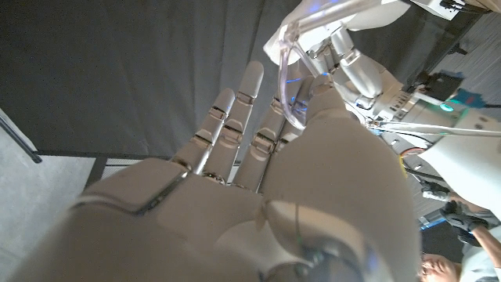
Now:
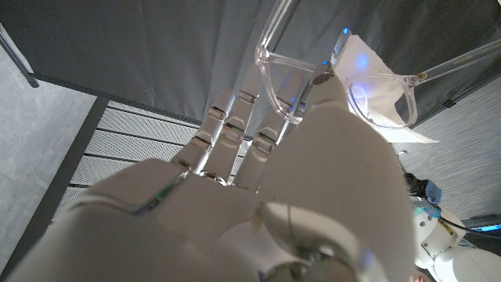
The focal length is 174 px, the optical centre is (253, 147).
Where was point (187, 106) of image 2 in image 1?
[178, 146]
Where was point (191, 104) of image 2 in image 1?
[181, 143]
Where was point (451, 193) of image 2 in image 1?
hidden
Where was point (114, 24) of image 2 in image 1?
[104, 94]
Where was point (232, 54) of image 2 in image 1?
[208, 94]
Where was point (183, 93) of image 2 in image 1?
[173, 136]
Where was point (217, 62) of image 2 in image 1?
[197, 103]
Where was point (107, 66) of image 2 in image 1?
[102, 129]
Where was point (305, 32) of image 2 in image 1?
[266, 63]
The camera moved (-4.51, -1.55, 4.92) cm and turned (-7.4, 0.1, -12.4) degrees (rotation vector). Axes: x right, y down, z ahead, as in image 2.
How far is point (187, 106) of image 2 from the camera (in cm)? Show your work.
Match in image 1: (178, 146)
Lens distortion: small
Corrected for the turn = (178, 146) rotated by (7.4, -0.1, 12.4) degrees = (181, 107)
Shift in x = 181 - 187 = -6 px, too small to triangulate
Estimated depth ≈ 74.4 cm
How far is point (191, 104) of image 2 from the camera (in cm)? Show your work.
Match in image 1: (181, 143)
Lens distortion: small
Corrected for the turn = (181, 143) rotated by (7.4, -0.1, 12.4) degrees = (184, 105)
Shift in x = 184 - 191 = -7 px, too small to triangulate
Estimated depth ≈ 73.7 cm
